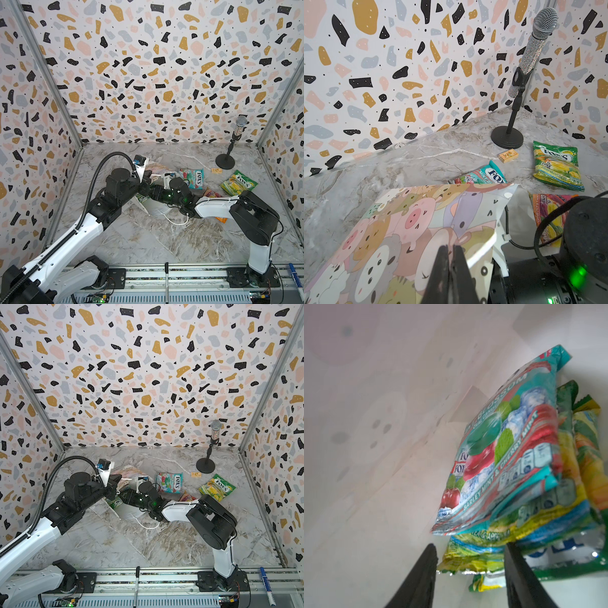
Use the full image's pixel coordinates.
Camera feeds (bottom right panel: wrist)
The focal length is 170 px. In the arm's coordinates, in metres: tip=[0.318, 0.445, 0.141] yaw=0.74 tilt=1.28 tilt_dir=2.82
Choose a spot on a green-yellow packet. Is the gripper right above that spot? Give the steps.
Green-yellow packet: at (468, 563)
Spot straight below the gripper: (492, 552)
Error right in the picture ≈ -0.034 m
Error up in the picture ≈ -0.005 m
Picture right, in the arm's axes = (cos(yaw), sin(yaw)) = (cos(0.74), sin(0.74)) = (0.738, 0.674)
Picture up, in the arm's axes = (-sin(yaw), cos(yaw)) = (-0.674, 0.738)
Move = error right × picture right + error up × picture up = -0.034 × (0.738, 0.674) + (-0.005) × (-0.674, 0.738) = (-0.022, -0.027) m
Goal = tip + move = (0.318, 0.445) + (-0.022, -0.027) = (0.296, 0.418) m
Length of the move = √((-0.022)² + (-0.027)²) = 0.035 m
Lined up (within 0.02 m)? 0.035 ≥ 0.02, so no
